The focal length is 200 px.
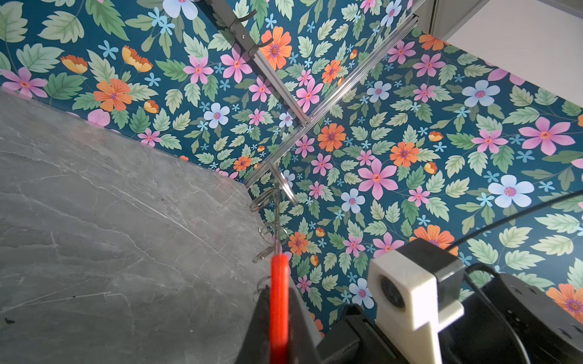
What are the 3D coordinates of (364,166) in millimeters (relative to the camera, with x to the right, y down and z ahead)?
(322, -64, 778)

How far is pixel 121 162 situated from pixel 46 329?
335 mm

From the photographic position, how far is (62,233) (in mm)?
307

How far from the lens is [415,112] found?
727 mm

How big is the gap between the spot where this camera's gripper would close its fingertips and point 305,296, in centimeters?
77.3

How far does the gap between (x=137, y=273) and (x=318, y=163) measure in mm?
703

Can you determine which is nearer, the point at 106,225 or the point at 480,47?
the point at 106,225

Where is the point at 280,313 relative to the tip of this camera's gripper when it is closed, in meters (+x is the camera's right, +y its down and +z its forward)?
(0.001, -0.010, -0.026)

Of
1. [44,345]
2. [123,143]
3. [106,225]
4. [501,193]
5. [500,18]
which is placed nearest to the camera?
[44,345]

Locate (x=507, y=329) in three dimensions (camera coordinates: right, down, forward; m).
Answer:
(0.159, 0.094, 0.141)

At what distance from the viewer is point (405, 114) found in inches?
29.23

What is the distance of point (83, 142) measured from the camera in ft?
1.43

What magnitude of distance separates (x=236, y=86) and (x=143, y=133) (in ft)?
1.00

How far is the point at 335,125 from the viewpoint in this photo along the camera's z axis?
87.7 centimetres

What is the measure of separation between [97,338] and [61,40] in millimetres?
505

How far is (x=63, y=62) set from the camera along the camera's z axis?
41.5 centimetres

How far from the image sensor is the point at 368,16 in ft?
2.28

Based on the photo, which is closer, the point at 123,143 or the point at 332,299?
the point at 123,143

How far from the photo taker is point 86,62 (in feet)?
1.42

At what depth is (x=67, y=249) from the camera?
0.980 ft

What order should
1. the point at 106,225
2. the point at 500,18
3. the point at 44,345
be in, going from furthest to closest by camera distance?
the point at 500,18 → the point at 106,225 → the point at 44,345

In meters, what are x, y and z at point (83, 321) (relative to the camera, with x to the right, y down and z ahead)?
(-0.255, 0.167, 0.265)

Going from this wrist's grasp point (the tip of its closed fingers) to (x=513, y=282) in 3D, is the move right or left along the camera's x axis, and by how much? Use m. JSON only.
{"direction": "right", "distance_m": 0.197}

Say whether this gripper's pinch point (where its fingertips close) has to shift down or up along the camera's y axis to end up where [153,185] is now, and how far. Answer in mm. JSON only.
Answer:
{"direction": "up", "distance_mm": 49}

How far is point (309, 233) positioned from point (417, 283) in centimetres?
72.7

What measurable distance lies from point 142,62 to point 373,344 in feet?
2.12
